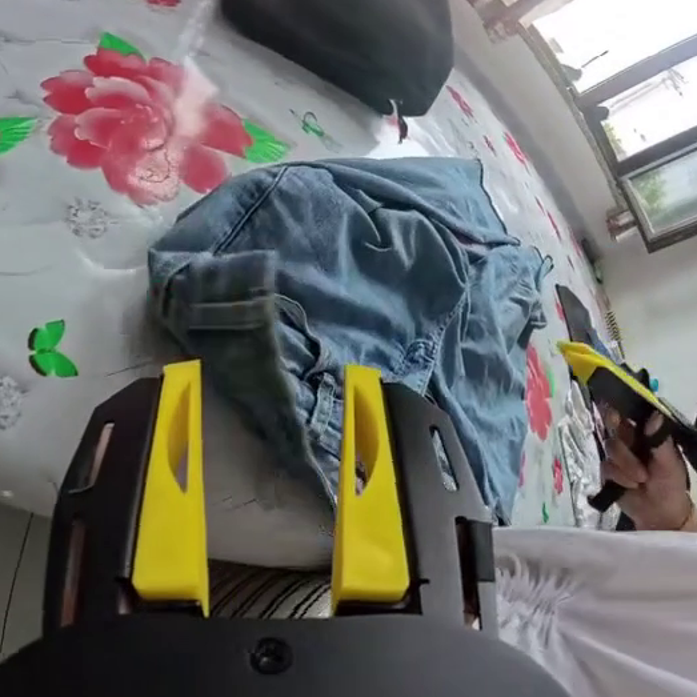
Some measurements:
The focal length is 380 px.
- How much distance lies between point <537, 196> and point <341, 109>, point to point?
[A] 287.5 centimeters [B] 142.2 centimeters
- [B]
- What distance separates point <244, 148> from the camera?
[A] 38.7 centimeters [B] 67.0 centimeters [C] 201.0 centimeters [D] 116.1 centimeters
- [A]
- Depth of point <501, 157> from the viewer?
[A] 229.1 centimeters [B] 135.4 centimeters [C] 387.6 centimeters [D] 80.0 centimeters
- [B]
